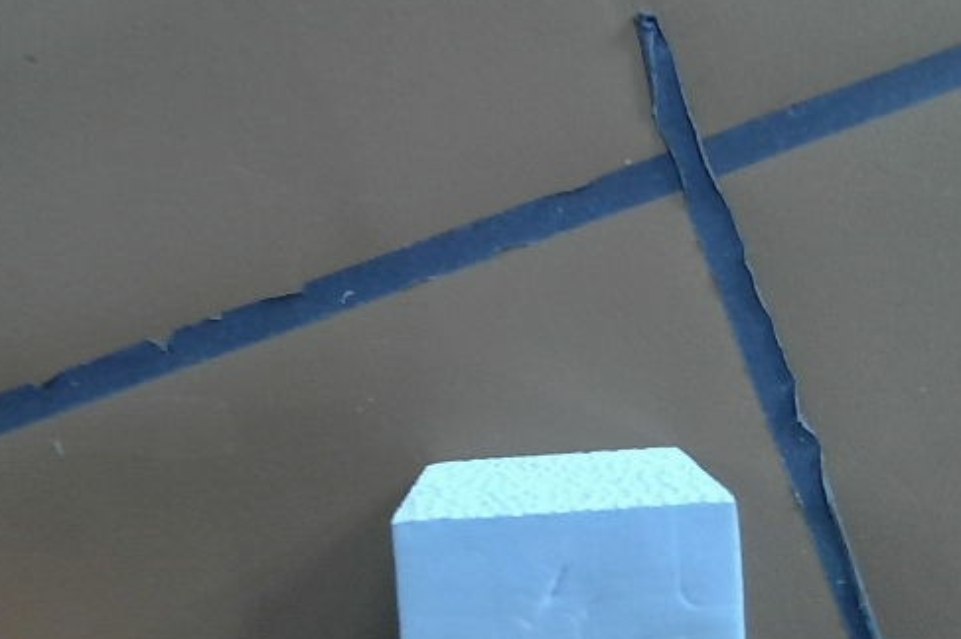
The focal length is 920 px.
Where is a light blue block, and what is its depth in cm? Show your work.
Position in the image: (569, 582)
Endpoints: (400, 607), (740, 586)
Apparent size = √((740 − 400)² + (607 − 586)²) = 341 px
Physical size ≈ 5.7 cm
Distance from the camera = focal length × physical size ÷ apparent size = 920 × 5.7 ÷ 341 = 15.4 cm
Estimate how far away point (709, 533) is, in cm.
15.4
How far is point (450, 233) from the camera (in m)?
0.218
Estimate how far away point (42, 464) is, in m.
0.221
